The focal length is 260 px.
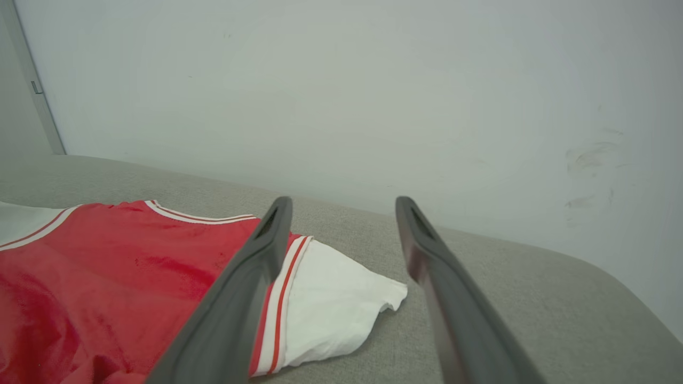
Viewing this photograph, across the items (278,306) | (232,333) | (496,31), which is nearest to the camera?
(232,333)

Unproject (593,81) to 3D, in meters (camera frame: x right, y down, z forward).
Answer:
(0.428, -0.180, 0.416)

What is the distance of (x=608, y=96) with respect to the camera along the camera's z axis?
0.418 m

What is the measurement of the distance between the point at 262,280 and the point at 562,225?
661 millimetres

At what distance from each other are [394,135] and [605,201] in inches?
17.05

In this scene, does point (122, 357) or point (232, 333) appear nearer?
point (232, 333)

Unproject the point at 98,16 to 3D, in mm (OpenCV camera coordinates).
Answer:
(-579, -413, 586)

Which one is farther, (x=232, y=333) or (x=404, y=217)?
(x=404, y=217)

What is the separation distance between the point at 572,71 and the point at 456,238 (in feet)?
1.148

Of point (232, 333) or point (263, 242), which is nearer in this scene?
point (232, 333)

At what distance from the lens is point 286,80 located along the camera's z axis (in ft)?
1.780

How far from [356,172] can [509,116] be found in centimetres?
31.4

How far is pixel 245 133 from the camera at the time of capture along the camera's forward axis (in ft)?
2.023

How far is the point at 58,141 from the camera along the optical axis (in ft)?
2.587

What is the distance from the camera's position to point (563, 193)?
499 mm

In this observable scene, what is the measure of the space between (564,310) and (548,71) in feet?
1.257

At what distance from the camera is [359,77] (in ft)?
1.659

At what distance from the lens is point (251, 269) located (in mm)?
76

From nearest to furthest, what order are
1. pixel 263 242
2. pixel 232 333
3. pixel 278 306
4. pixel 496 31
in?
pixel 232 333 < pixel 263 242 < pixel 278 306 < pixel 496 31

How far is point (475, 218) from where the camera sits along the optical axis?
56.4cm

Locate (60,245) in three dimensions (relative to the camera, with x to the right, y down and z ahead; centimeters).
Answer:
(-31.1, 6.3, 27.2)

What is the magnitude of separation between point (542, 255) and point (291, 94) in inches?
21.06

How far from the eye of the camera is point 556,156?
475 millimetres
